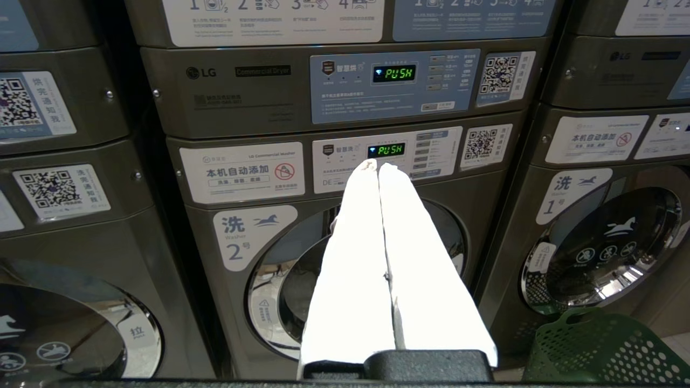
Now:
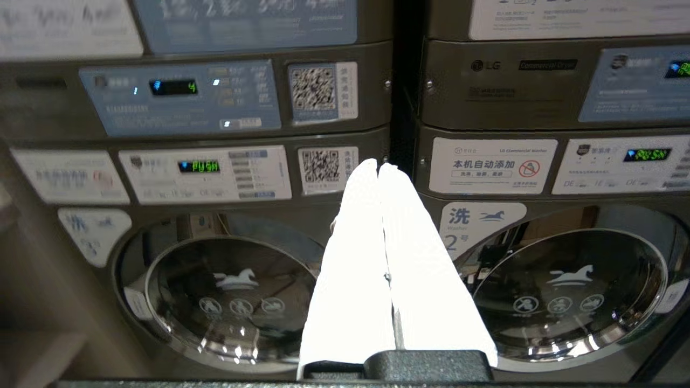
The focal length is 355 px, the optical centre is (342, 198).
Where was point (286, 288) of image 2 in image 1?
[64, 328]
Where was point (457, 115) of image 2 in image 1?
[192, 124]
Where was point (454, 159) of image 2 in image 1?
[206, 168]
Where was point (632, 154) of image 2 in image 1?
[373, 150]
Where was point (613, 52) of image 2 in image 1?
[320, 58]
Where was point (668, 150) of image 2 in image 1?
[402, 144]
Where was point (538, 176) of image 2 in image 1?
[296, 178]
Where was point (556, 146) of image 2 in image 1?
[302, 148]
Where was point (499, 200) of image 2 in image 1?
[267, 204]
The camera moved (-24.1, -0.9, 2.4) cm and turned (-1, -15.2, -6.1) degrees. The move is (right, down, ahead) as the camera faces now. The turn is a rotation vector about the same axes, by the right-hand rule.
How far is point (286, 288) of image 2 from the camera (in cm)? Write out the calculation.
Same point in image 1: (64, 328)
Lens distortion: small
Without the rotation = (64, 328) rotated by (1, 15.2, 6.1) degrees = (184, 281)
Disparity in x = 184 - 286 = -102 px
Pixels from centre = 184 - 342 = -158 px
Depth = (focal length * move right - pixels from centre * move ahead) / disparity = (355 * (-24.1) - (-158) * 2.4) / (-102) = (-8555.5 - (-379.2)) / (-102) = -8176.3 / (-102) = 80.2 cm
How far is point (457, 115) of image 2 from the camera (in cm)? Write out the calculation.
Same point in image 1: (192, 124)
Lens distortion: small
Without the rotation = (192, 124) rotated by (1, 15.2, 6.1) degrees = (302, 113)
Disparity in x = 302 - 457 = -155 px
Pixels from centre = 302 - 342 = -40 px
Depth = (focal length * move right - pixels from centre * move ahead) / disparity = (355 * (-24.1) - (-40) * 2.4) / (-155) = (-8555.5 - (-96)) / (-155) = -8459.5 / (-155) = 54.6 cm
